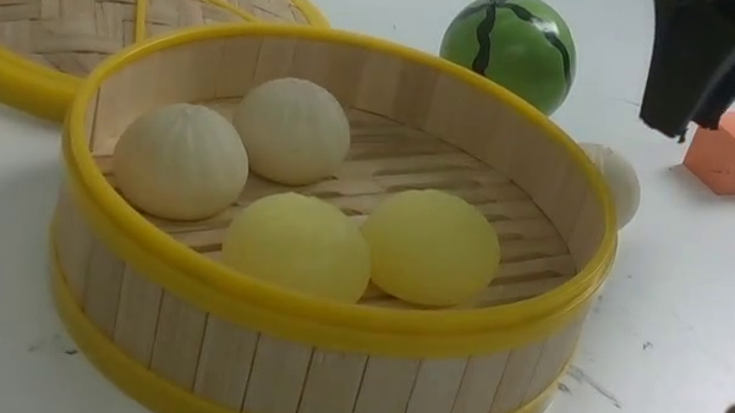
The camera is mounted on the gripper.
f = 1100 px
Taking point x=54, y=304 as the reference, point x=612, y=45 is farther away by 36.3 centimeters.
Along the camera's viewing axis, the green striped watermelon ball @ x=510, y=45 is 58.4 centimeters out.
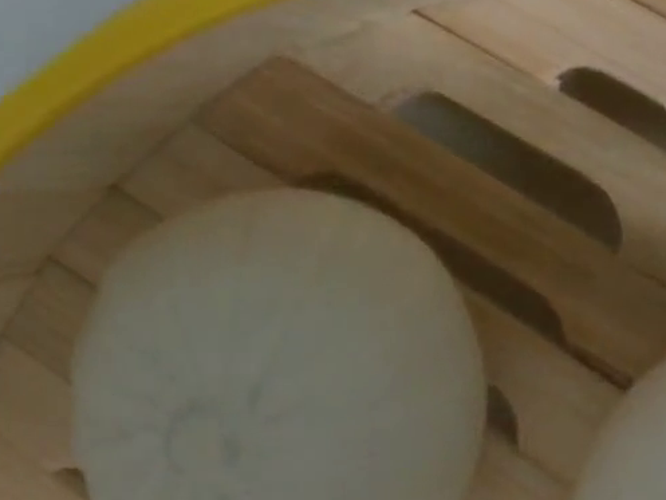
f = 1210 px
Along the camera's viewing axis, point x=546, y=382 is 16.2 centimeters out.
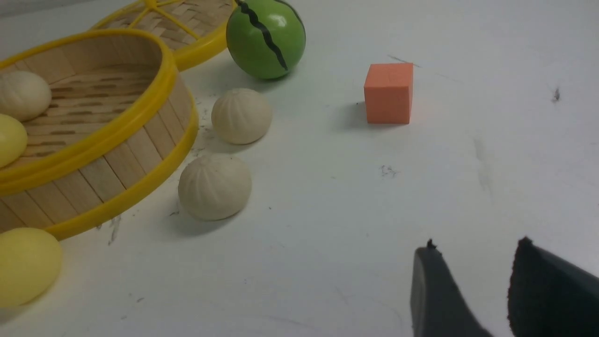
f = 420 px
Along the camera's viewing axis, the orange cube @ x=389, y=93 is 32.4 centimeters out.
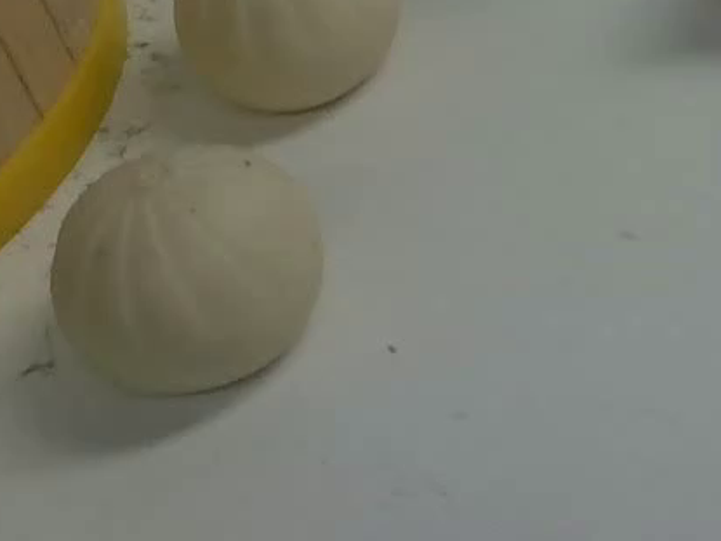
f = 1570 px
Along the camera's viewing axis, the cream buns @ x=185, y=268 is 29.2 centimeters out.
